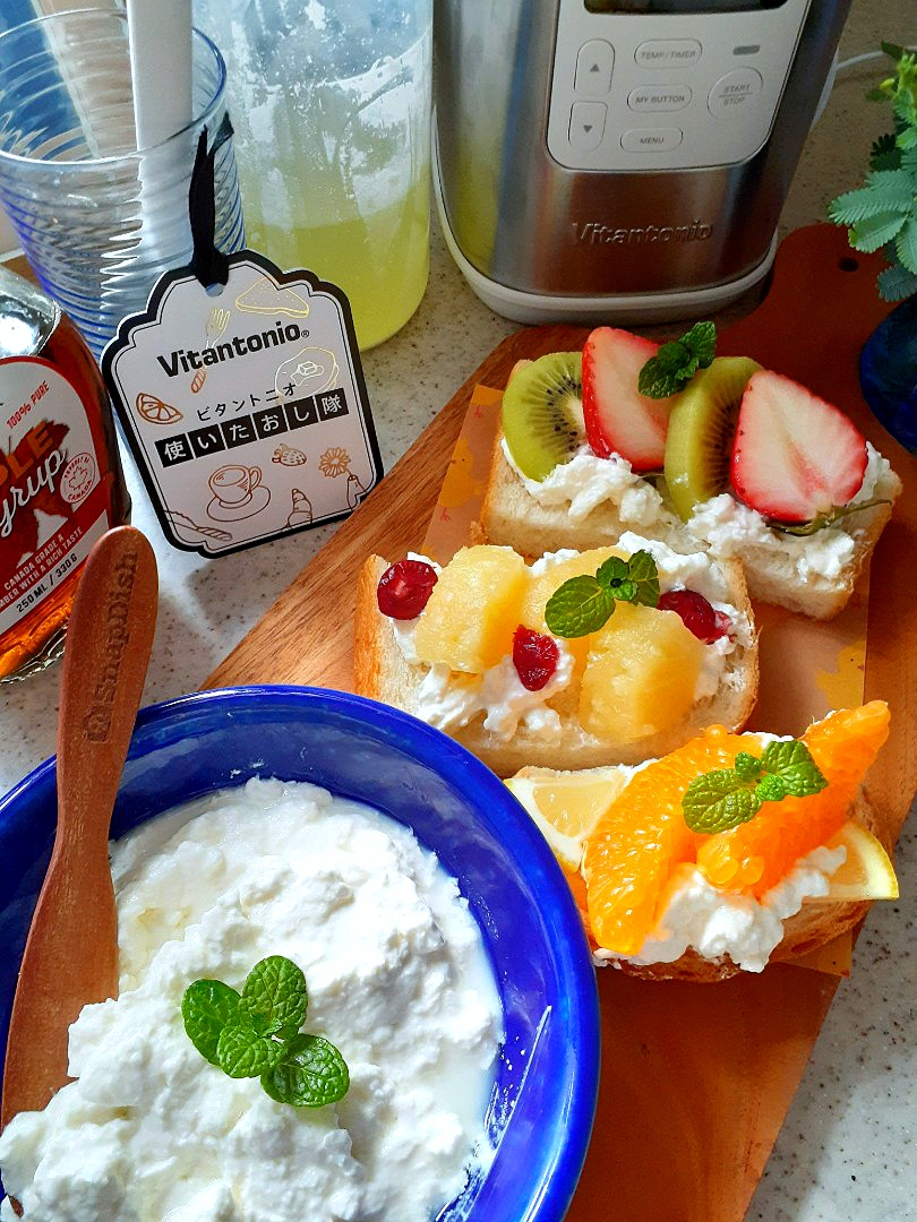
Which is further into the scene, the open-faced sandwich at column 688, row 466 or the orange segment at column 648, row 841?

open-faced sandwich

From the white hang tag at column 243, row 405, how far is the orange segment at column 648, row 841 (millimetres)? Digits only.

168

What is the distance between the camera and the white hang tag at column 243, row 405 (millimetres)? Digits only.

442

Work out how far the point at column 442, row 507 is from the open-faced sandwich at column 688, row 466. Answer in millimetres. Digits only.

79

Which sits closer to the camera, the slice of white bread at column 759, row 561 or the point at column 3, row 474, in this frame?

point at column 3, row 474

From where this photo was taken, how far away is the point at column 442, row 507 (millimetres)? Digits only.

492

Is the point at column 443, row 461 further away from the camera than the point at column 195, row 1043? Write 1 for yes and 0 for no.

1

